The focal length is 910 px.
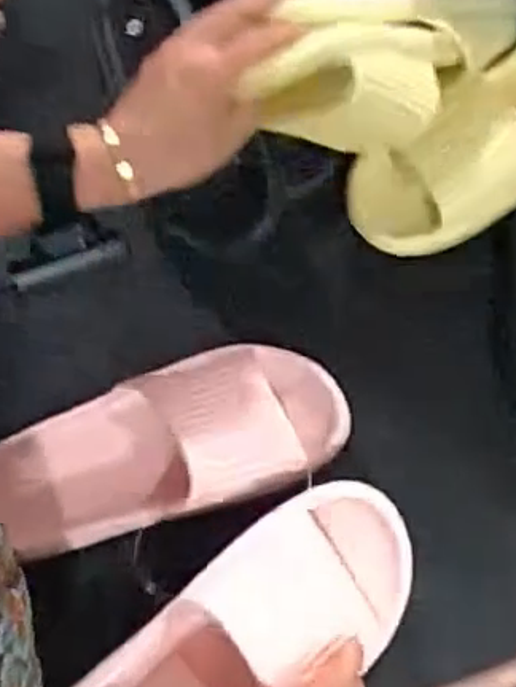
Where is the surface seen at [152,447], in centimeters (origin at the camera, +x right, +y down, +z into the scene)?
(-6.9, 6.7, 59.2)

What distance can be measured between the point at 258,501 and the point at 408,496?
0.115 m

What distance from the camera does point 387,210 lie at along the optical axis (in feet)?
2.111

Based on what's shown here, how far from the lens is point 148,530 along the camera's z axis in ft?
1.947

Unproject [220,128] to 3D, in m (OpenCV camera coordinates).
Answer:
(-0.022, -0.125, 0.525)

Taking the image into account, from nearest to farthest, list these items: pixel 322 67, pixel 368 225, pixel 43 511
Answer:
pixel 322 67
pixel 43 511
pixel 368 225

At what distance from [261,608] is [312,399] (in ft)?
0.486

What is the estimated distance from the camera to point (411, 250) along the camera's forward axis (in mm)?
659

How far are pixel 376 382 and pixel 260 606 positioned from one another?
18.9 centimetres

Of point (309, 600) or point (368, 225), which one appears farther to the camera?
point (368, 225)

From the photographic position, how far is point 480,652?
1.982 ft

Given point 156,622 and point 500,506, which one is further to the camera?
point 500,506

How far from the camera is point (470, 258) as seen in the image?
64.7 cm

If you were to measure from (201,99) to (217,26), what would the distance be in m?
0.041

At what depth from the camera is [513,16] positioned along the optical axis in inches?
27.05

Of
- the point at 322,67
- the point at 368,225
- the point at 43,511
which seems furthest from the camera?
the point at 368,225

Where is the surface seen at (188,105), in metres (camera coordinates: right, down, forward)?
(-0.040, -0.137, 0.517)

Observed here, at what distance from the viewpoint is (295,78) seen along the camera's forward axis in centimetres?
50.4

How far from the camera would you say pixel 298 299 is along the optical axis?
661 mm

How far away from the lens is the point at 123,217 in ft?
1.994

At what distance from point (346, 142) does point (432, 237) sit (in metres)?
0.109

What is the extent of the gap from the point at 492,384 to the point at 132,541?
26.8 cm

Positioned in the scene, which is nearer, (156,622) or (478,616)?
(156,622)
